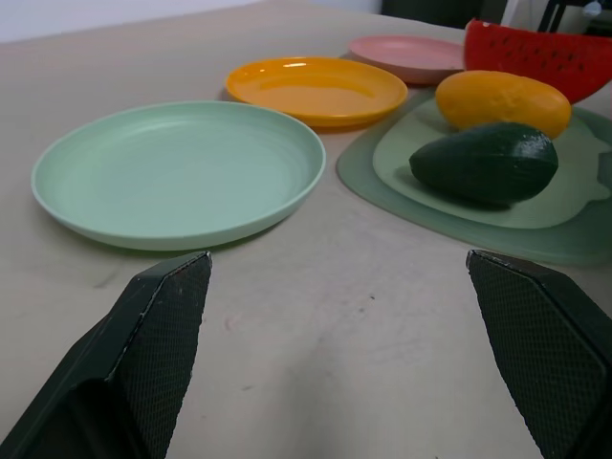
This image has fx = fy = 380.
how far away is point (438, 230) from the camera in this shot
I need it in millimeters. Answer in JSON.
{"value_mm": 233}
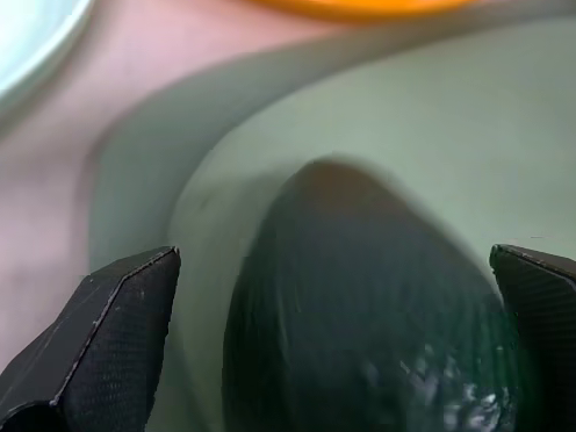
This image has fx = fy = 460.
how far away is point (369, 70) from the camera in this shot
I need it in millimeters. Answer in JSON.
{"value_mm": 173}
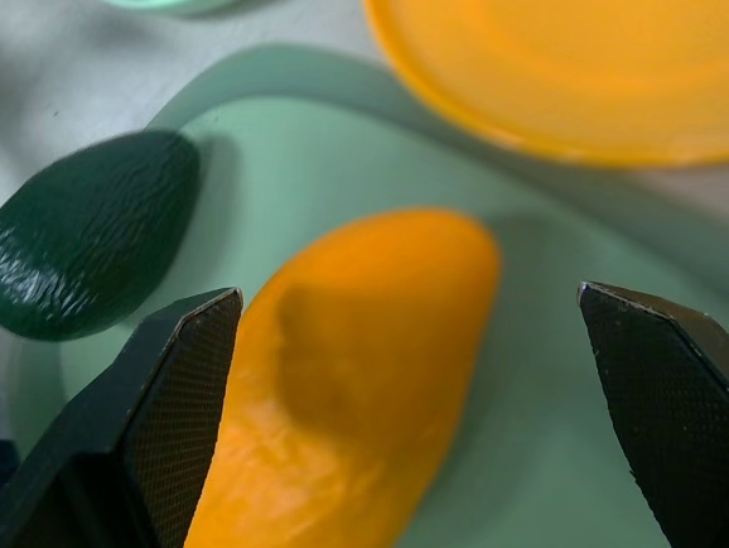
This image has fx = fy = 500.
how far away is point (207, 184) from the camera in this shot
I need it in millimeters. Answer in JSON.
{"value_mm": 202}
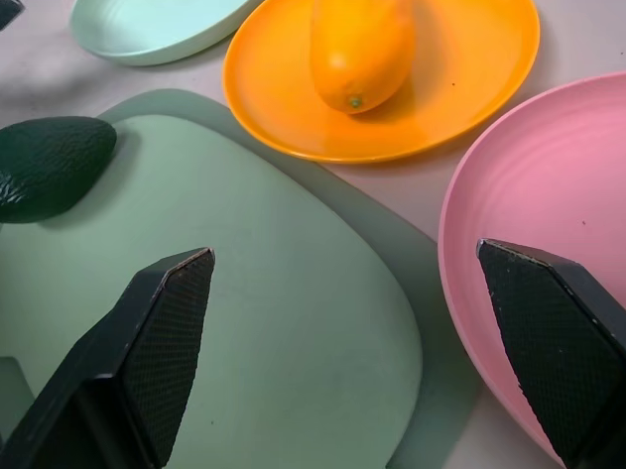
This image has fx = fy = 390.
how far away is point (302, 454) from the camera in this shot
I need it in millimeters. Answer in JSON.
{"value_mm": 159}
